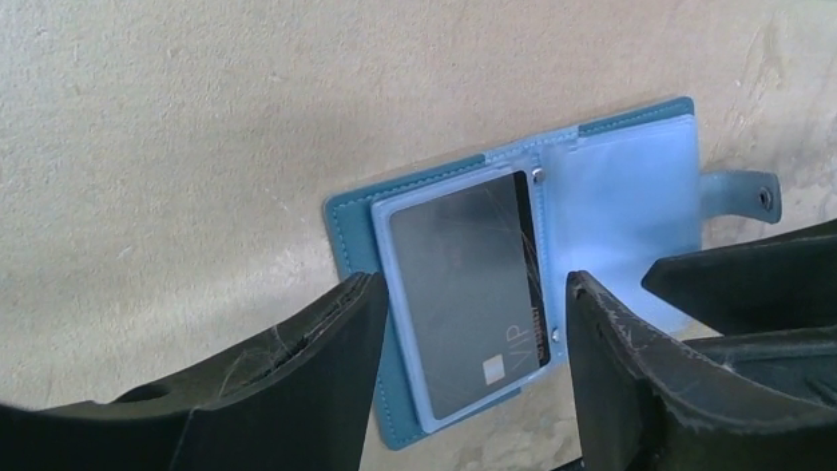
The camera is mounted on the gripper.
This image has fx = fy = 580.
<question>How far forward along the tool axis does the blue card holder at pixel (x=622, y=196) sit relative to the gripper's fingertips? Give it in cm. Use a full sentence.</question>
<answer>Along the tool axis, the blue card holder sits beyond the tool tip by 7.9 cm.</answer>
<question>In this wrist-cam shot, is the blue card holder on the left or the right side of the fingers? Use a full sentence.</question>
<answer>To reach the blue card holder, the hand has to go right.</answer>
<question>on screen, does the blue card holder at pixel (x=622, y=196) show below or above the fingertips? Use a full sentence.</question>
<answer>In the camera image, the blue card holder at pixel (x=622, y=196) is above the fingertips.</answer>
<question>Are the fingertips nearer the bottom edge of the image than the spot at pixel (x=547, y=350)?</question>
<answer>No.</answer>
